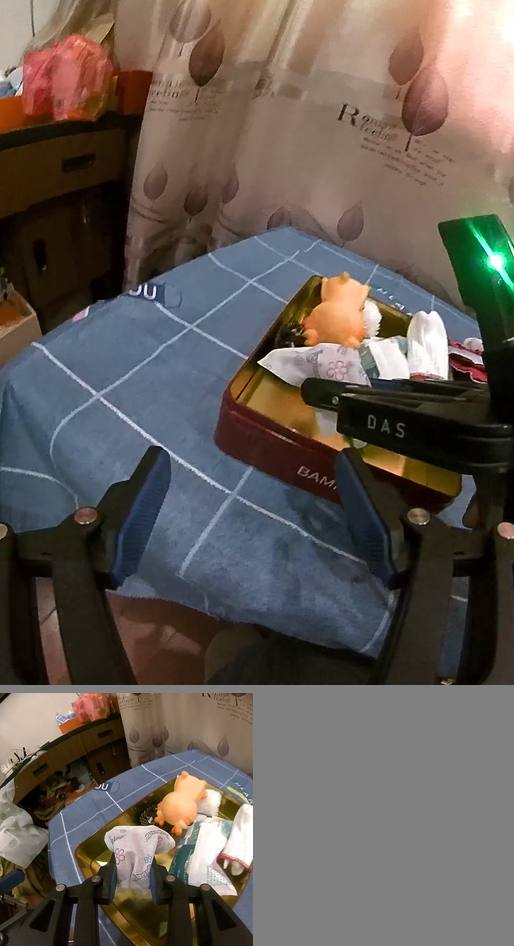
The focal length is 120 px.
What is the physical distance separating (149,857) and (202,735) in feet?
1.633

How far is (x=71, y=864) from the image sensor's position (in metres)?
0.180

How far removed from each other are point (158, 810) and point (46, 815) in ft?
3.023

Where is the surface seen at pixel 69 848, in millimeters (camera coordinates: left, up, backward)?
(106, -53, -202)

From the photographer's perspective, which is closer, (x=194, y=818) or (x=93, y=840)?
(x=194, y=818)

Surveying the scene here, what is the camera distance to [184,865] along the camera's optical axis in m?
0.112

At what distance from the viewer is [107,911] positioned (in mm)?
87

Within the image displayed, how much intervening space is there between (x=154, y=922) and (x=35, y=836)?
2.409 ft

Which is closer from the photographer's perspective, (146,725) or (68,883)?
(68,883)

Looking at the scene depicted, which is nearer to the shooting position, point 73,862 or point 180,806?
point 180,806

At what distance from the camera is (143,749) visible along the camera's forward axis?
560 millimetres

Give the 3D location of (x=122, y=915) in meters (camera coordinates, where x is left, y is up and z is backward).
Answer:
(0.007, -0.116, -0.111)

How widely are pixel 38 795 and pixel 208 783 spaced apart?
1121mm

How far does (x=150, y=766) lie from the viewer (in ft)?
1.017

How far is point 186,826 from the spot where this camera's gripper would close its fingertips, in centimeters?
7.2

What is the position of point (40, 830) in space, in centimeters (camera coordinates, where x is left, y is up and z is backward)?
(59.5, -6.4, -67.6)

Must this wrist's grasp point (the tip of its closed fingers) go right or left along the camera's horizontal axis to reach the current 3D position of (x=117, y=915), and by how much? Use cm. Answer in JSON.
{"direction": "left", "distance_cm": 1.8}

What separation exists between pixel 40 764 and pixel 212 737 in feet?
2.609

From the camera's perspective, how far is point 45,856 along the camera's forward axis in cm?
58.4

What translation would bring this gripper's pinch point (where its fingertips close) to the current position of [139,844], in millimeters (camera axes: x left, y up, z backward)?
(-5, 20, 19)

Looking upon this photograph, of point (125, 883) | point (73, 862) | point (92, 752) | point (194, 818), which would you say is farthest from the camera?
point (92, 752)

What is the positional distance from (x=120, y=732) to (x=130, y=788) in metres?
0.574

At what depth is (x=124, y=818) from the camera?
6.60 inches

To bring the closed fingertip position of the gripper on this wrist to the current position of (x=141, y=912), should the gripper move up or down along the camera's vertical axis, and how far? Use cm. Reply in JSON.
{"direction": "down", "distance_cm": 7.1}

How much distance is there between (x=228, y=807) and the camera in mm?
151

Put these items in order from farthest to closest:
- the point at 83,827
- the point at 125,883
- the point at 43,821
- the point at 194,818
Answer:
1. the point at 43,821
2. the point at 83,827
3. the point at 194,818
4. the point at 125,883

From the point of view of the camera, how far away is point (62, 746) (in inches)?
19.24
